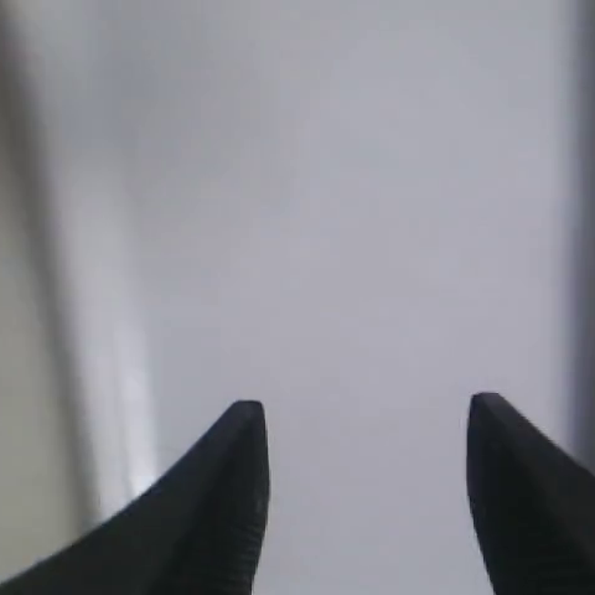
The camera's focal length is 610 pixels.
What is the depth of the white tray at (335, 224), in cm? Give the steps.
Physical size ≈ 16.6 cm
Edge pixels: (67, 297), (574, 297)
Size in pixels = 574 - 67 = 507 px
Depth = focal length × physical size / size in pixels = 610 × 16.6 / 507 = 20.0 cm
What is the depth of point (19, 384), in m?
0.207
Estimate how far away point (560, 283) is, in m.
0.200
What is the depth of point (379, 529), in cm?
21.3
